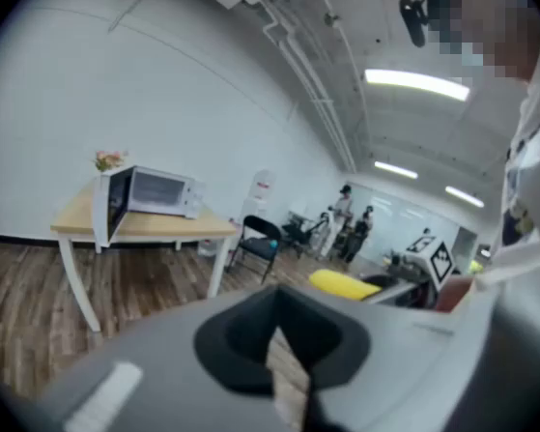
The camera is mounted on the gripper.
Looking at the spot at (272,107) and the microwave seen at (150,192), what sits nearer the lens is the microwave seen at (150,192).
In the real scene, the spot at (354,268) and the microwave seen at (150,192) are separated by 4.2 m, point to point.
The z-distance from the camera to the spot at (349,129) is 3.5 m.
